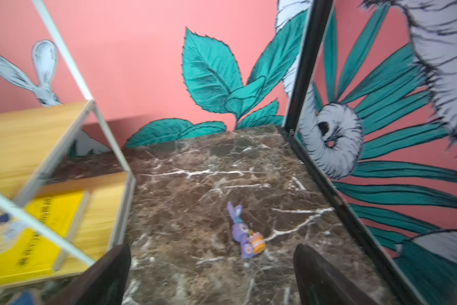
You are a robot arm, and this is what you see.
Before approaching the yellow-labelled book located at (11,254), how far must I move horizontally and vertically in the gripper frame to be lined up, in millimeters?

Left: 333 millimeters and down: 176 millimeters

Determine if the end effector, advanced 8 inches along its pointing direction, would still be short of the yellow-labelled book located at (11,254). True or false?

False

